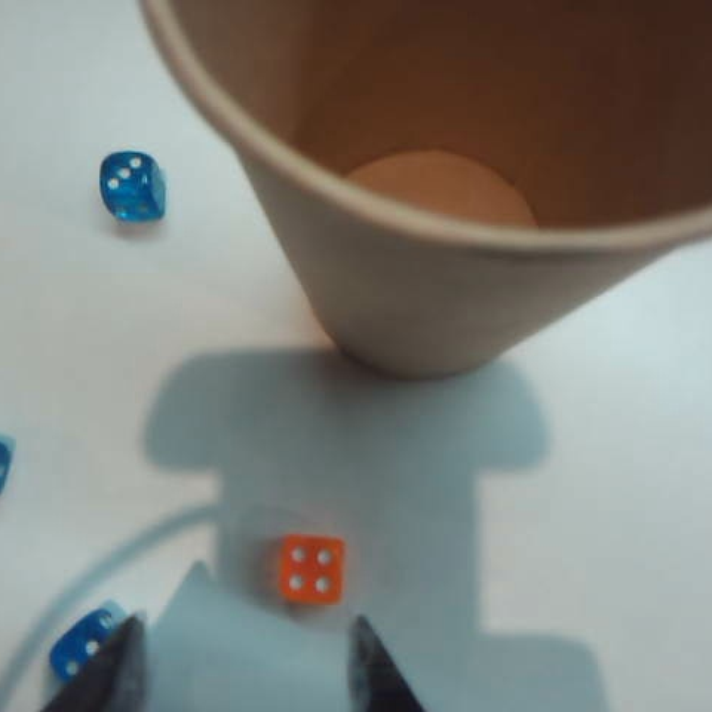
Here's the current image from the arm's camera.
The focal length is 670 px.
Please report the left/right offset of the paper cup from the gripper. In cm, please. 3.8 right
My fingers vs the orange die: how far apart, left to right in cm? 0.9 right
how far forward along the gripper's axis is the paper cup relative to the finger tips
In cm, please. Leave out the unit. 8.5
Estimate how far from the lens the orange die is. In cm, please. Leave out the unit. 12.5
